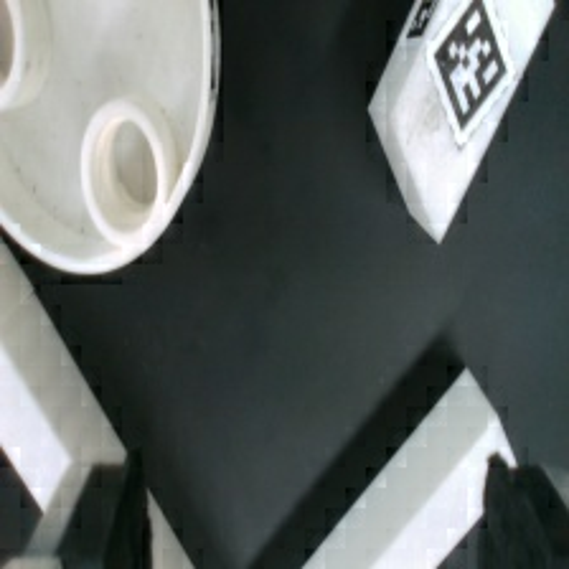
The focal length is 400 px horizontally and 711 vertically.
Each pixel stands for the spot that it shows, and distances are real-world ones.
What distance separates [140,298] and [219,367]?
42mm

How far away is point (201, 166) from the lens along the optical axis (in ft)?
0.605

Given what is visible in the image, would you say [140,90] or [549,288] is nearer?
[140,90]

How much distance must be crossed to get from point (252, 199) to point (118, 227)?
59 mm

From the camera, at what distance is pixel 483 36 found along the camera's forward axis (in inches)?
5.83

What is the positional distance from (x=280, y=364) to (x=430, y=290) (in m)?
0.077

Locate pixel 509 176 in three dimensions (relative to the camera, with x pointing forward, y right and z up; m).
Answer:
(0.192, 0.105, 0.028)

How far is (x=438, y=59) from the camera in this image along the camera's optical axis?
14.9 centimetres

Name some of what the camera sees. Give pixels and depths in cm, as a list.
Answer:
- round socket (133,166): 18.0 cm

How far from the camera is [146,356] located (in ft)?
0.650

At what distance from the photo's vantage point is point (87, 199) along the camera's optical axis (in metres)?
0.154

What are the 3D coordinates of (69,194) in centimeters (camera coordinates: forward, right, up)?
(17.5, -9.5, 2.1)

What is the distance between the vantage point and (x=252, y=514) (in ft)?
0.705

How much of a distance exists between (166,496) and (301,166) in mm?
119

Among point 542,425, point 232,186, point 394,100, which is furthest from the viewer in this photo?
point 542,425

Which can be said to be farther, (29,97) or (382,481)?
(382,481)

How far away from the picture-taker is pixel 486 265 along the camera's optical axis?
19.9 cm

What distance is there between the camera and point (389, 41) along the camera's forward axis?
7.06 inches
